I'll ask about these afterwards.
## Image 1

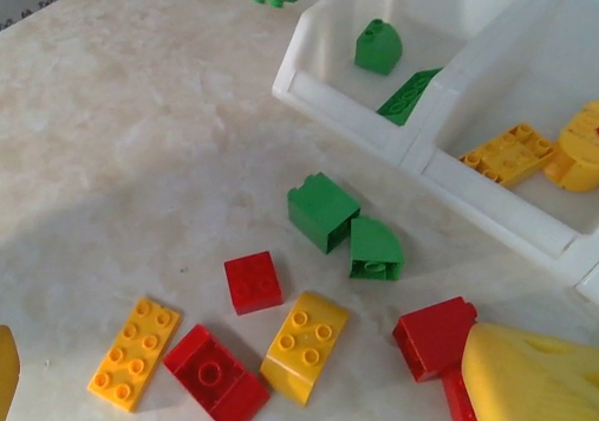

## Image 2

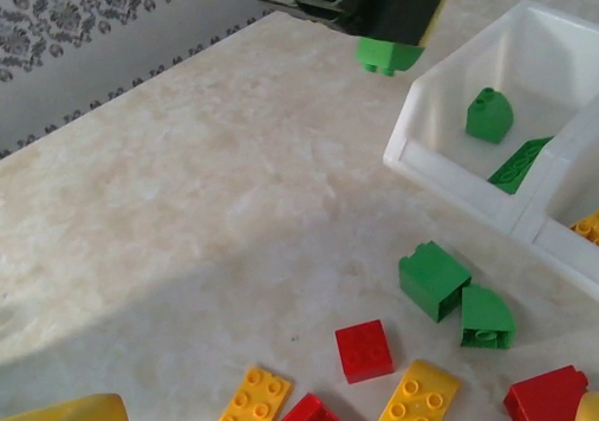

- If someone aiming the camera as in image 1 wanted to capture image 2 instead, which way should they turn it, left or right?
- left
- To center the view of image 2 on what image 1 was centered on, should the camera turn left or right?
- right
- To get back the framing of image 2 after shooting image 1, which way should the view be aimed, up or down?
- up
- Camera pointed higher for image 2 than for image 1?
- yes
